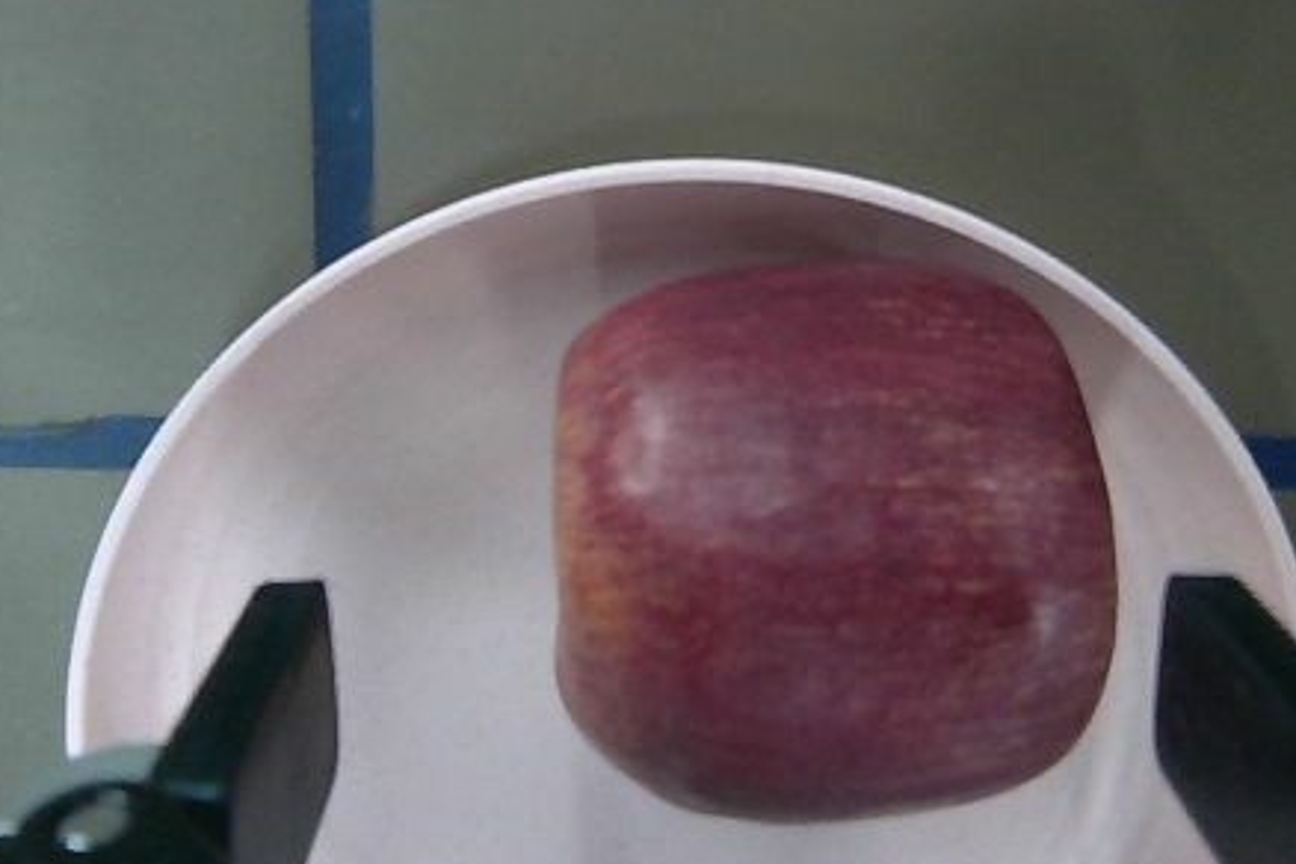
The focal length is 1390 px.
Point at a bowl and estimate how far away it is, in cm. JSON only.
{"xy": [365, 442], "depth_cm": 22.3}
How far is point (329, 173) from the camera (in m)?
0.225
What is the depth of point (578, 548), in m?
0.165
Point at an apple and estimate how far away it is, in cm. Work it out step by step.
Location: (838, 566)
Edge pixels: (554, 546), (1110, 533)
Span in pixels = √((1110 − 554)² + (546 − 533)²) = 556 px
Physical span ≈ 6.5 cm
Depth = focal length × physical span / span in pixels = 1390 × 6.5 / 556 = 16.2 cm
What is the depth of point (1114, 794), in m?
0.239
